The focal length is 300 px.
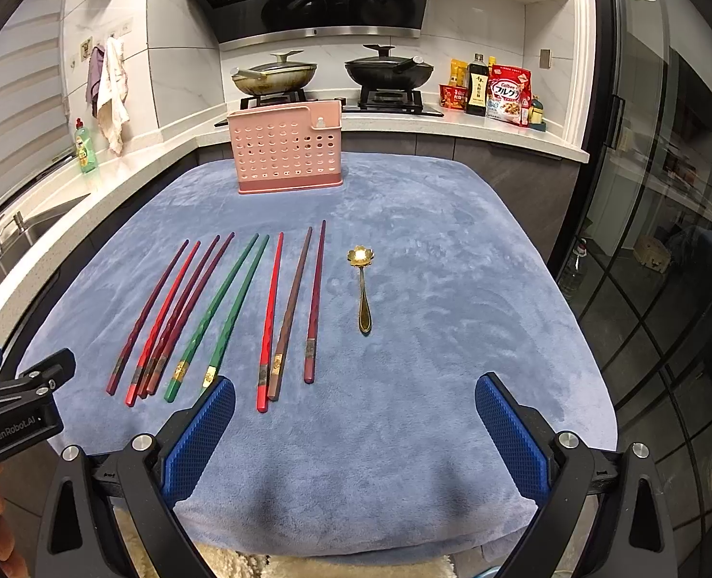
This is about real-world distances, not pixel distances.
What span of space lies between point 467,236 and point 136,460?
39.8 cm

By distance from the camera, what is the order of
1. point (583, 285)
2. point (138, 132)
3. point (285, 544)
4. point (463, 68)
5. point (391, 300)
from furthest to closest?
point (583, 285)
point (463, 68)
point (138, 132)
point (391, 300)
point (285, 544)

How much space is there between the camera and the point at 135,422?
175 millimetres

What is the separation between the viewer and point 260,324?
0.259 m

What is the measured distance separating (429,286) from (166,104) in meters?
1.038

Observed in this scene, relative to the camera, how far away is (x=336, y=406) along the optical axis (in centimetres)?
20.3

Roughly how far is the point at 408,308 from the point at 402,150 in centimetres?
68.9

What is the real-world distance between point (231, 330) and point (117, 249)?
12.35 inches

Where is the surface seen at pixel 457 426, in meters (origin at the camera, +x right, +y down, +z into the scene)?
(0.073, 0.098, 0.189)

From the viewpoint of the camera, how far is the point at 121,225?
48.5cm

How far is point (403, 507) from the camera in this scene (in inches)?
5.78

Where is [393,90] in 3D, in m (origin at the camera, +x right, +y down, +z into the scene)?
(0.136, -0.729, 0.915)

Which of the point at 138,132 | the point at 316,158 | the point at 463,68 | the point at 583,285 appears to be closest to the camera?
the point at 316,158

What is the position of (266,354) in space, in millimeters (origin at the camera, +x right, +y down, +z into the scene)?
(-73, 53, 230)

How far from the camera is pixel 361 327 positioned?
255mm

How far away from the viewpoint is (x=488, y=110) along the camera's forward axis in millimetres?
935

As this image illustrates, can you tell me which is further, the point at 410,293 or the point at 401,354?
the point at 410,293

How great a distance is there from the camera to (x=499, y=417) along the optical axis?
0.087 metres

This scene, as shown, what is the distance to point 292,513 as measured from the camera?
0.468ft

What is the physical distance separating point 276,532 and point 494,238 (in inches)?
15.82

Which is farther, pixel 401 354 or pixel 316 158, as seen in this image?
pixel 316 158

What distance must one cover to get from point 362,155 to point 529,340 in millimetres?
541

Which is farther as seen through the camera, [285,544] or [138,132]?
[138,132]
